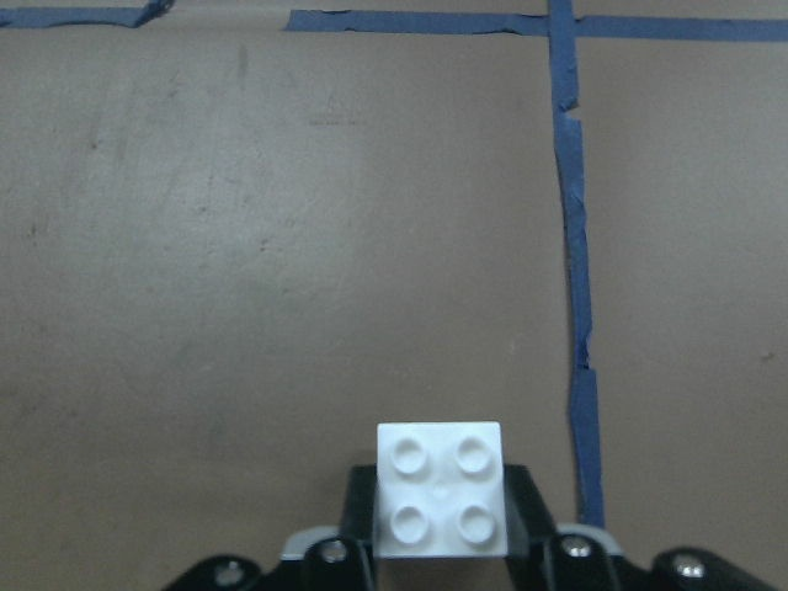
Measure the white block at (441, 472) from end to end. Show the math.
Real span ≈ 3.1 cm
Edges: (441, 424), (441, 555)
Apparent span = 555 − 424 = 131 px
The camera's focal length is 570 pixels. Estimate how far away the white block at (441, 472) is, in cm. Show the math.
Depth = focal length × real span ÷ apparent span = 570 × 3.1 ÷ 131 = 13.5 cm
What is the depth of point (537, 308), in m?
0.19
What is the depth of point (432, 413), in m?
0.18
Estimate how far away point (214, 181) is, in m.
0.20
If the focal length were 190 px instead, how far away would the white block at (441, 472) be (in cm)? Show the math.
Depth = focal length × real span ÷ apparent span = 190 × 3.1 ÷ 131 = 4.5 cm
